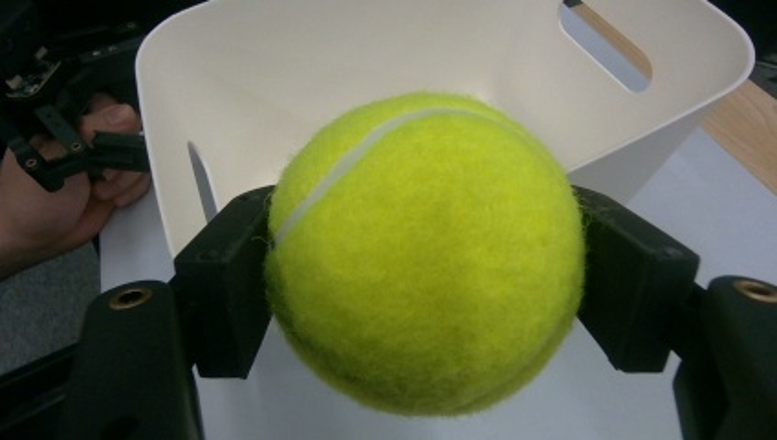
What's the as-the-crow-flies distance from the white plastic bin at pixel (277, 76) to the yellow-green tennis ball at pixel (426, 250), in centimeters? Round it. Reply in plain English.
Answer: Straight-line distance, the white plastic bin at pixel (277, 76) to the yellow-green tennis ball at pixel (426, 250): 24 centimetres.
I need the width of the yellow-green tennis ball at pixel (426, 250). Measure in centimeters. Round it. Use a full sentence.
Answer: Edge to edge, the yellow-green tennis ball at pixel (426, 250) spans 6 centimetres.
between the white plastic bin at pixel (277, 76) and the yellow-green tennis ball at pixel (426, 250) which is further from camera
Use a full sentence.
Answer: Of the white plastic bin at pixel (277, 76) and the yellow-green tennis ball at pixel (426, 250), the more remote from the camera is the white plastic bin.
